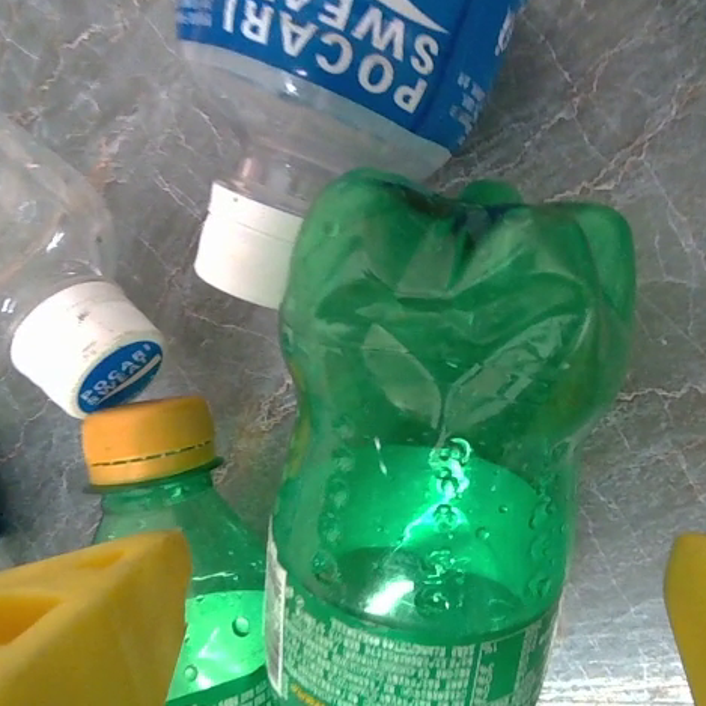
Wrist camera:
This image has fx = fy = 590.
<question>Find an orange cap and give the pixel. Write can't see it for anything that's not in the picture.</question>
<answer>(152, 450)</answer>
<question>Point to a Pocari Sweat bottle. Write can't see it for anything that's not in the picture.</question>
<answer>(348, 44)</answer>
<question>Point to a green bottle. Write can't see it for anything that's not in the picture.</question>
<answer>(443, 480)</answer>
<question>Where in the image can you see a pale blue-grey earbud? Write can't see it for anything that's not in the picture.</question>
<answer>can't see it</answer>
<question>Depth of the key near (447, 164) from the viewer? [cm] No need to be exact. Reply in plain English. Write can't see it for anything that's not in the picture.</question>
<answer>can't see it</answer>
